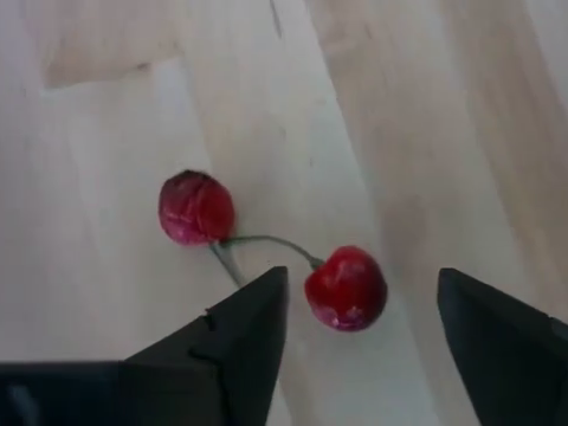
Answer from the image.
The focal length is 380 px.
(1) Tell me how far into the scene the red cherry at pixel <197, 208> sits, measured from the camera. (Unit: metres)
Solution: 0.111 m
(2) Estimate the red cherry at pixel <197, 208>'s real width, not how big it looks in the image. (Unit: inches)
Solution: 0.8 in
